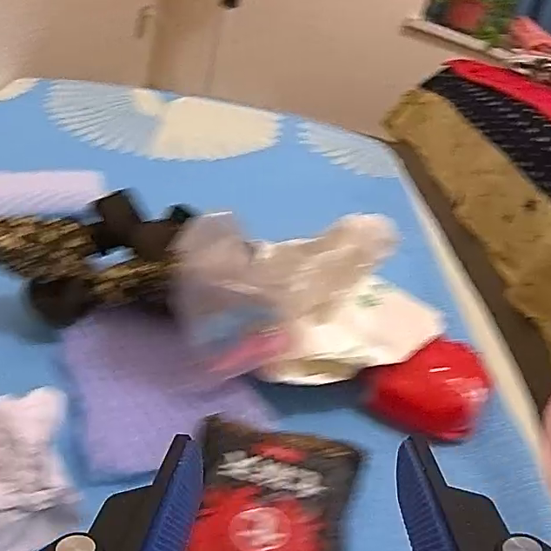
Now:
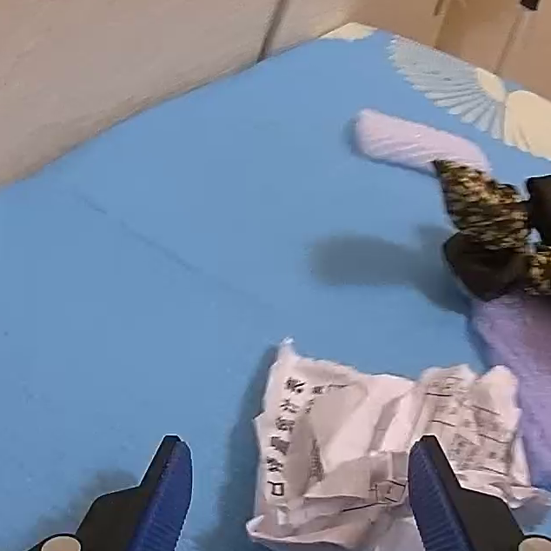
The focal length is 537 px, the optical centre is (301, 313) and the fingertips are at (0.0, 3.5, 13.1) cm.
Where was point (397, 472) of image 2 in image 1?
out of view
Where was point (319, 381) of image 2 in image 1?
out of view
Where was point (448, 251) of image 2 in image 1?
[30, 291]
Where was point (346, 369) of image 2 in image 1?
out of view
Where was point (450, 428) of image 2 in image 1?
out of view
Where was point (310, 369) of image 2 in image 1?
out of view
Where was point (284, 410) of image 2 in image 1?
out of view
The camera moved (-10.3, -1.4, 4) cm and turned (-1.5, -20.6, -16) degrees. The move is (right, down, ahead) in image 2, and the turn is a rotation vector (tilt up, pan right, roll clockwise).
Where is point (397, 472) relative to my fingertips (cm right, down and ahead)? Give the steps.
Same point in image 1: out of view, so can't triangulate
Estimated depth ~ 13.5 cm
Right of the camera ~ 2.5 cm
Down from the camera ~ 4.2 cm
From the fingertips = (right, down, depth) - fingertips = (2.5, 4.2, 13.5) - (0.0, 3.5, 13.1) = (2.5, 0.7, 0.4) cm
Between the fingers? maybe
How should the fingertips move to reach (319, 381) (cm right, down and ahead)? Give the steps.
Same point in image 1: out of view, so can't triangulate
Estimated depth ~ 17.5 cm
Right of the camera = (x - centre x) * depth / focal length = (319 - 301) * 17.5 / 537 = 0.6 cm
Down from the camera = (y - centre y) * depth / focal length = (381 - 313) * 17.5 / 537 = 2.2 cm
From the fingertips = (right, down, depth) - fingertips = (0.6, 2.2, 17.5) - (0.0, 3.5, 13.1) = (0.6, -1.3, 4.4) cm
Between the fingers? no
